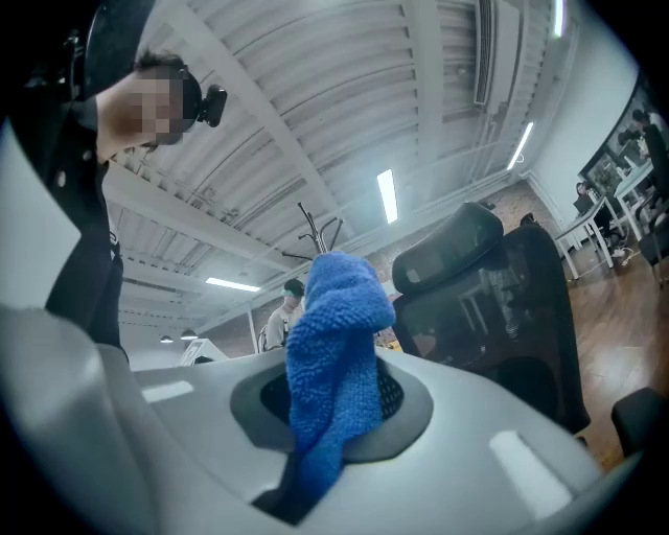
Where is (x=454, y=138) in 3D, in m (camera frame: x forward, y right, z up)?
(1.699, 1.836, 1.980)

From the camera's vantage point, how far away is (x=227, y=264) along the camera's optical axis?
2876 mm

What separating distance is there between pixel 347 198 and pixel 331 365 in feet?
8.727

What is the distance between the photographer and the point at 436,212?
2.901m

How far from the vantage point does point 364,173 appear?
2116mm

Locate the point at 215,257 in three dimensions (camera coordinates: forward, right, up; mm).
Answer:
(2554, -2252, 156)

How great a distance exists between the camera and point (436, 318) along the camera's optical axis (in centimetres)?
40.0

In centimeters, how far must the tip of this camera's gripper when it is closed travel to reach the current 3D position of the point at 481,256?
44.0

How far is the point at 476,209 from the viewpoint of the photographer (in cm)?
30.8

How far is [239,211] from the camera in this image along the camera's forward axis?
78.20 inches

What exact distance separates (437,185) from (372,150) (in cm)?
159.2

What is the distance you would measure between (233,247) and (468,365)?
2713mm

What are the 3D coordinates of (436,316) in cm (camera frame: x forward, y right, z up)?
(40.1, 29.1, -14.6)

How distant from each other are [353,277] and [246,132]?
192.1 cm

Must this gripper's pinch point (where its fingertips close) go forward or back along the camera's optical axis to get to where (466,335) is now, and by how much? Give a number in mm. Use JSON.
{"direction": "forward", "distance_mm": 210}

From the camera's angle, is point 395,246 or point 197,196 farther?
point 395,246

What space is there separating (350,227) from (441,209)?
1990 mm

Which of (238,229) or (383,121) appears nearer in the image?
(383,121)

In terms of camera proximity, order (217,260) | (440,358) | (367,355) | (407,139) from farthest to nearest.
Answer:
(217,260)
(407,139)
(440,358)
(367,355)

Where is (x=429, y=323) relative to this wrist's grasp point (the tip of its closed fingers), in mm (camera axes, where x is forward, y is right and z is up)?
(308, 284, -118)

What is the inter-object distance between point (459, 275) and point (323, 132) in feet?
6.234

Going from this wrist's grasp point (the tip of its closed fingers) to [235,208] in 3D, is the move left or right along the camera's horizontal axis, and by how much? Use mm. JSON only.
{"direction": "left", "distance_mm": 1380}

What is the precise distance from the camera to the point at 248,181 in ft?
5.405

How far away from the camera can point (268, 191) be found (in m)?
1.890

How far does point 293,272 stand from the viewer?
3.564 m

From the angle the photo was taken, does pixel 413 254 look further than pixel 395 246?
No

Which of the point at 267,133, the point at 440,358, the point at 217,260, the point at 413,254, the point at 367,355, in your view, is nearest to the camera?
the point at 367,355
